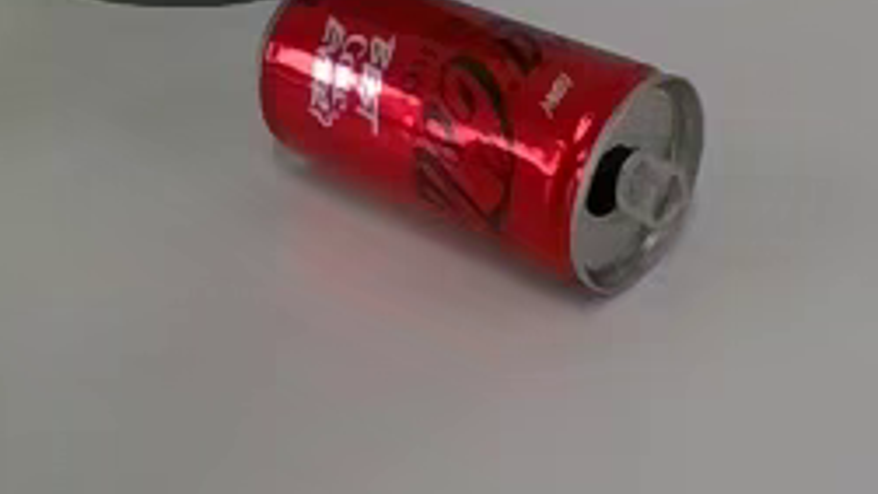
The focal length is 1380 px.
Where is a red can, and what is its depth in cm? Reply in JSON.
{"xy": [592, 169], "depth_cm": 29.8}
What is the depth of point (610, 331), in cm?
31.0
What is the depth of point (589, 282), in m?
0.312
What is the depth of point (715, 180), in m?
0.360
